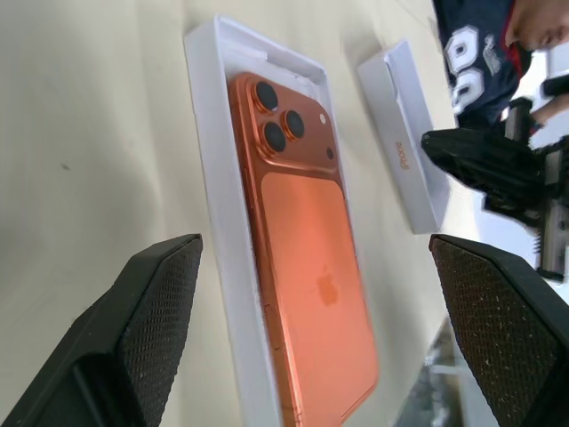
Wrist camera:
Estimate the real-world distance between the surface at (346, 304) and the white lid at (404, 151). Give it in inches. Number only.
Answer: 7.7
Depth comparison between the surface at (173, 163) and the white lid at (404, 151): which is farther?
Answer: white lid at (404, 151)
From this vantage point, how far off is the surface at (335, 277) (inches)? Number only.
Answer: 6.9
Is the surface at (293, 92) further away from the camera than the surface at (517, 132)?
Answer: no
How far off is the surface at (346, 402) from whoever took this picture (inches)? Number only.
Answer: 6.3
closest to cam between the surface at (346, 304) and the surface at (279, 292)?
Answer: surface at (279, 292)
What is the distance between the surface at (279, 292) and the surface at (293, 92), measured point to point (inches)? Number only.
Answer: 4.0
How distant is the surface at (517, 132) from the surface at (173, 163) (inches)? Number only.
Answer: 8.6
